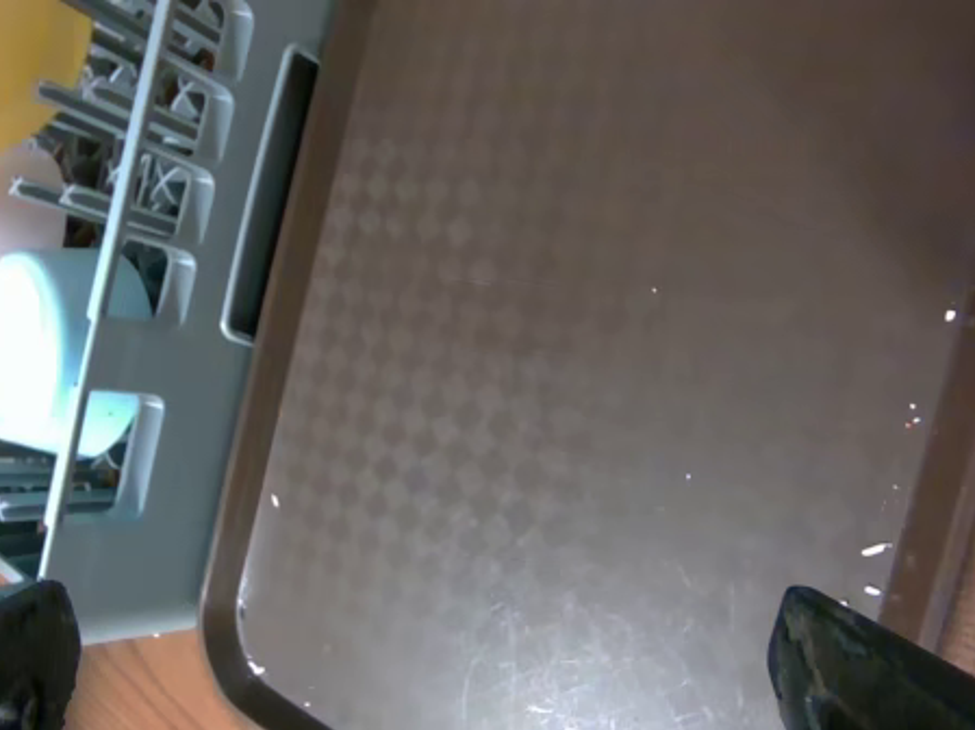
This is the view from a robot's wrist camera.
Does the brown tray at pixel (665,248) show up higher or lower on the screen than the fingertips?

Higher.

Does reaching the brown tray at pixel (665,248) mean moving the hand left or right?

Right.

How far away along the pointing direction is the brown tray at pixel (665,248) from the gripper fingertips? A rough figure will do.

19 centimetres.

